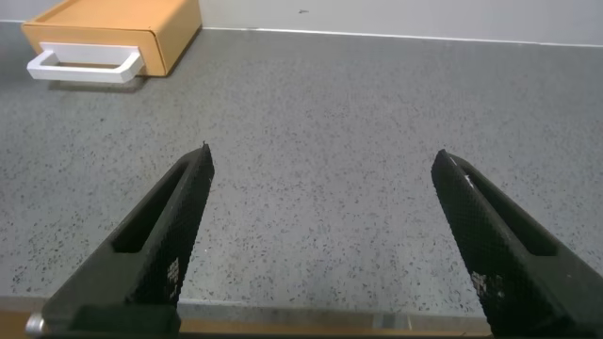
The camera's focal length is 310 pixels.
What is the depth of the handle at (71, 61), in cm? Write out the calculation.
Physical size ≈ 15.2 cm
Endpoints: (32, 60), (143, 65)
Apparent size = √((143 - 32)² + (65 - 60)²) = 111 px
Distance = focal length × physical size / apparent size = 310 × 15.2 / 111 = 42.5 cm
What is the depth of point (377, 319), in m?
0.244
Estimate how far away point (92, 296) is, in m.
0.063
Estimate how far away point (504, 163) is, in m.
0.367
